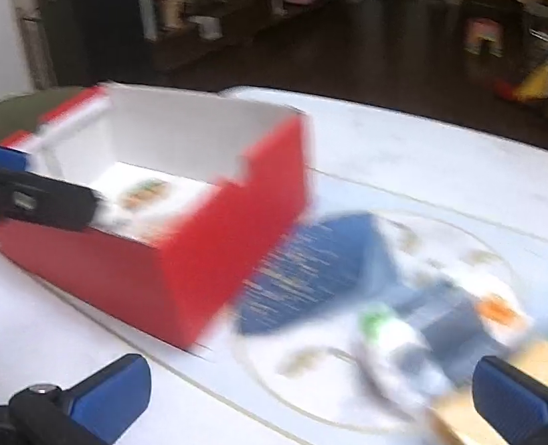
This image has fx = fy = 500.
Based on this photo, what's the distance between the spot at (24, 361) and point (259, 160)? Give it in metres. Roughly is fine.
0.26 m.
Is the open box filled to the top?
No, the open box is mostly empty.
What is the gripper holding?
The gripper doesn't appear to be holding anything.
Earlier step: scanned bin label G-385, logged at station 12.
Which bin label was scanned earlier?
The bin label scanned earlier was G-385.
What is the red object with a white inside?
An open box
